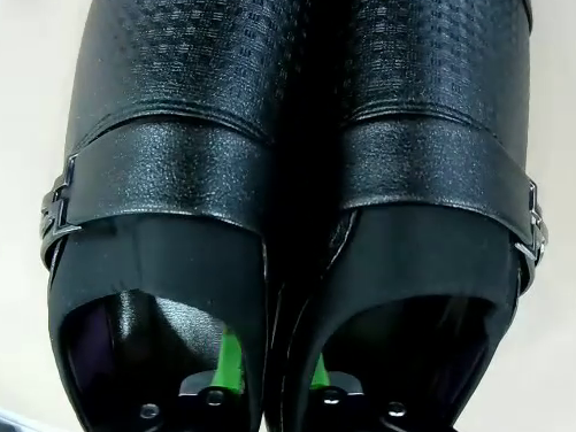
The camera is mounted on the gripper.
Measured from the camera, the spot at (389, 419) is 8.8 cm away.
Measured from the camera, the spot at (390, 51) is 9.9 cm away.
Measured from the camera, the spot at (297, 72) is 10.5 cm away.
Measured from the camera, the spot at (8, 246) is 17.9 cm away.
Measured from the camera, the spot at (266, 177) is 9.3 cm away.
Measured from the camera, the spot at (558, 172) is 17.2 cm away.
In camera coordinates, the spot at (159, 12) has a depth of 9.6 cm.
